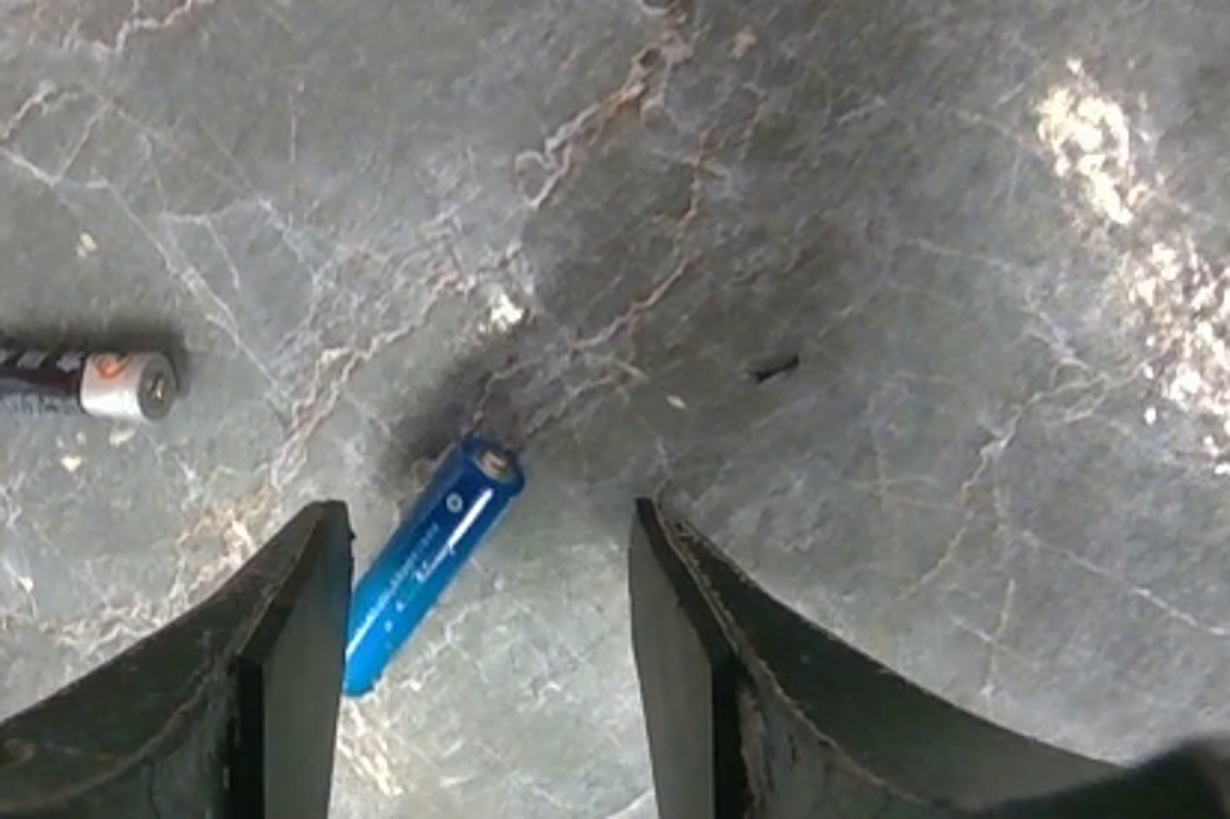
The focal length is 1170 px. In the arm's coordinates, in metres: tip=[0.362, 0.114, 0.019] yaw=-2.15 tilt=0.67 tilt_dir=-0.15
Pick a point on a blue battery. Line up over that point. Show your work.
Blue battery: pixel (480, 477)
Going straight down, the gripper lands at: (489, 530)
Gap right in the image: about -0.001 m
Gap up in the image: about 0.007 m
Image right, in the arm's axes = (cos(yaw), sin(yaw)) = (cos(-2.15), sin(-2.15)) = (-0.547, -0.837)
Image up, in the arm's axes = (-sin(yaw), cos(yaw)) = (0.837, -0.547)
Move = gap right * image right + gap up * image up = -0.001 * (-0.547, -0.837) + 0.007 * (0.837, -0.547) = (0.006, -0.003) m
Target = tip + move = (0.362, 0.114) + (0.006, -0.003) = (0.368, 0.111) m
Distance to move = sqrt(0.006^2 + (-0.003)^2) = 0.007 m
Lined up before moving (within 0.02 m)? 0.007 < 0.02, so yes
